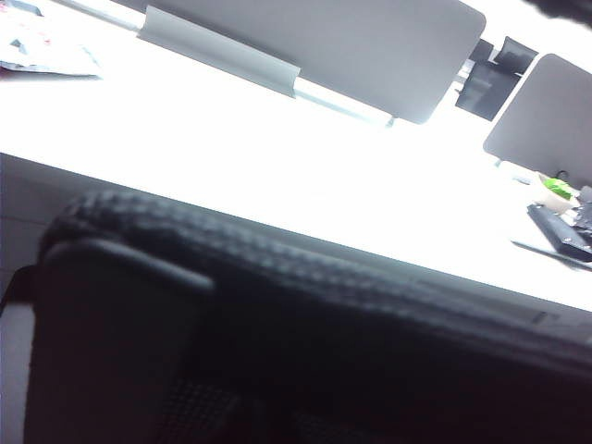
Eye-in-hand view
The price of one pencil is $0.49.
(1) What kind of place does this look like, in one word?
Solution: Office
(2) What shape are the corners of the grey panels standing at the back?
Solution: The corners of the grey panels are rounded.
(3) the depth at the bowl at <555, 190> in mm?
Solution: 1167 mm
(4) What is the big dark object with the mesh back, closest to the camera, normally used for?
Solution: It is normally used for sitting on.
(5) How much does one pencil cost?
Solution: One pencil costs $0.49.
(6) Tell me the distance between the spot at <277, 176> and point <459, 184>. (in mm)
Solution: 570 mm
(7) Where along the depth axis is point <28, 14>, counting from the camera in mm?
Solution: 680 mm
